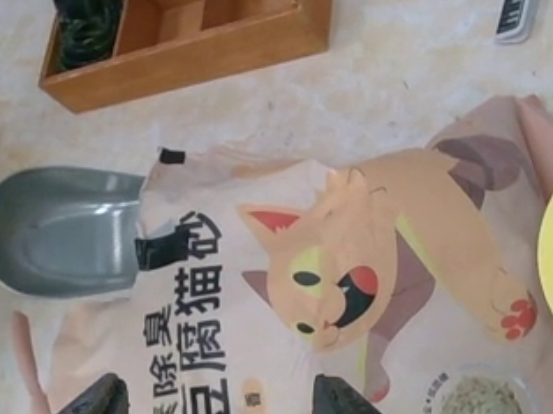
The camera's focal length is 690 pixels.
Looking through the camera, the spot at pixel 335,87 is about 0.522 meters away.
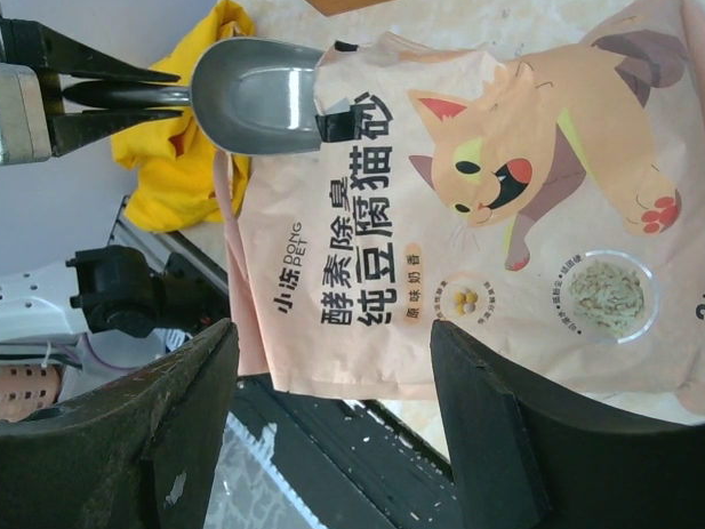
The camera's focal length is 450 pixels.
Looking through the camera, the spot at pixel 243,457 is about 0.474 meters away.
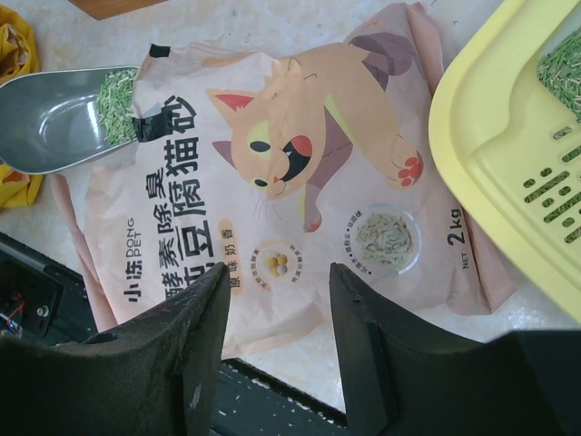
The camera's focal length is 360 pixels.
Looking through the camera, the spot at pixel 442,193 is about 0.238 meters away.
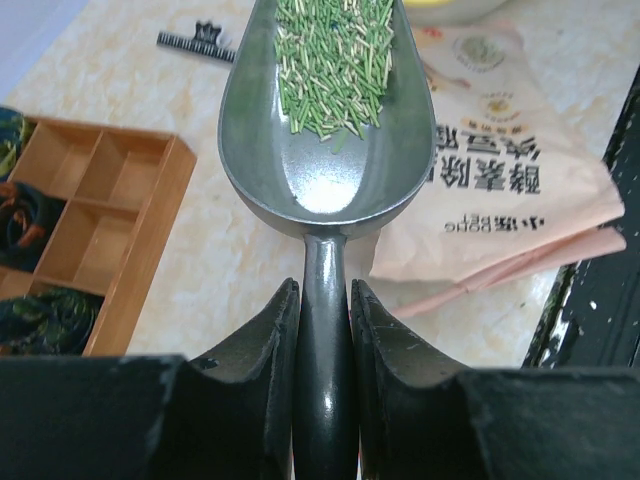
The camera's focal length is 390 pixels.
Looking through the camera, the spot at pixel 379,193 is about 0.161 meters away.
